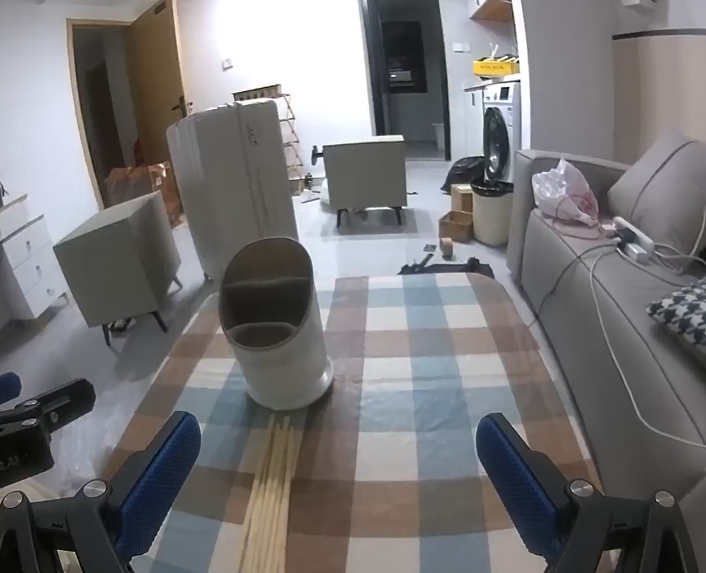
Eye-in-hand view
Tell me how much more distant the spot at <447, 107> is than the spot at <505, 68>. approximately 1.40 m
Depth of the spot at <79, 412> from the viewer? approximately 0.12 m
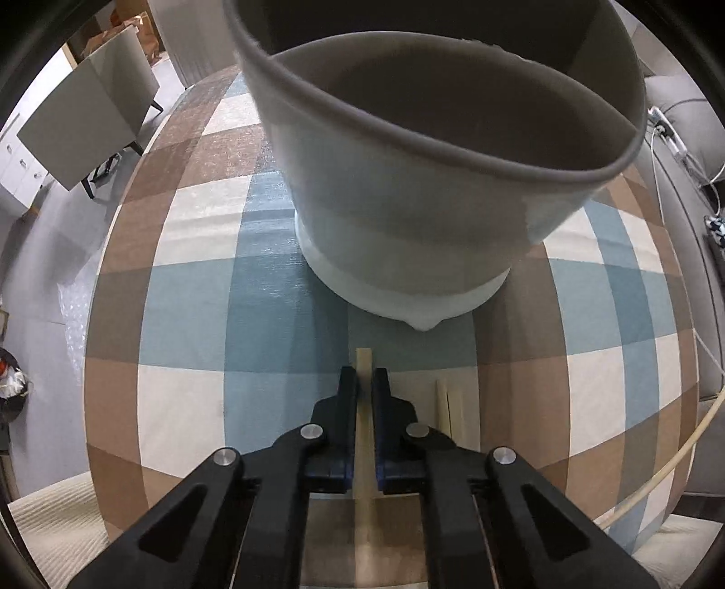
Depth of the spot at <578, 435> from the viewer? approximately 0.12 m
